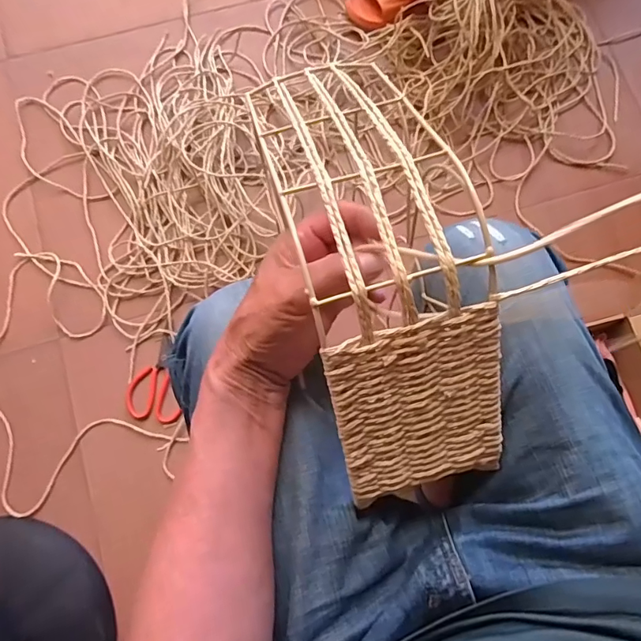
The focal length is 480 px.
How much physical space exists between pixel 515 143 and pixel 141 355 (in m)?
0.80

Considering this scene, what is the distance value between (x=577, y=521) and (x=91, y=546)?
72.6 cm

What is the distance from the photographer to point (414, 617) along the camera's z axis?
0.35m

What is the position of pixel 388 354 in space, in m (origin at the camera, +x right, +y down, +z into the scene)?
(0.043, 0.022, 0.306)

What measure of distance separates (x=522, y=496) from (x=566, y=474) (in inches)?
1.56

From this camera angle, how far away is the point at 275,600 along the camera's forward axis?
1.137 ft

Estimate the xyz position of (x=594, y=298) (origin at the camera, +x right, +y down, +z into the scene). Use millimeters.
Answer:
(498, -41, 871)

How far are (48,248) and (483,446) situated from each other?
0.84 m

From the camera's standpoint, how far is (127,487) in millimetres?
793

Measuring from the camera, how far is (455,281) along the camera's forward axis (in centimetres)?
28.7

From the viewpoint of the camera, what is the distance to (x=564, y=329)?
0.38 meters

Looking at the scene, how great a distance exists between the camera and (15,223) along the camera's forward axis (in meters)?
0.88

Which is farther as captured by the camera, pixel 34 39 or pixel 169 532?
pixel 34 39

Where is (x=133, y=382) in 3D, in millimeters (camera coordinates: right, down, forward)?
(-323, 107, 827)

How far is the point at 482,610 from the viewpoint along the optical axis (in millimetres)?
345

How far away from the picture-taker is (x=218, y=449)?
1.070ft

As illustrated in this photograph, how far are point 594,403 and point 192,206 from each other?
737 mm

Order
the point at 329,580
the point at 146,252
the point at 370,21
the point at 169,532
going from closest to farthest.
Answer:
1. the point at 169,532
2. the point at 329,580
3. the point at 146,252
4. the point at 370,21

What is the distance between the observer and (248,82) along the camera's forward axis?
0.94 metres

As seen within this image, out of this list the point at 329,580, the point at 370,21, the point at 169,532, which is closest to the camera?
the point at 169,532

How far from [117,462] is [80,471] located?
61 mm

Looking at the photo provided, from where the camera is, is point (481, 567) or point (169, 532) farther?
point (481, 567)

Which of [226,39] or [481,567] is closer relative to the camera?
[481,567]
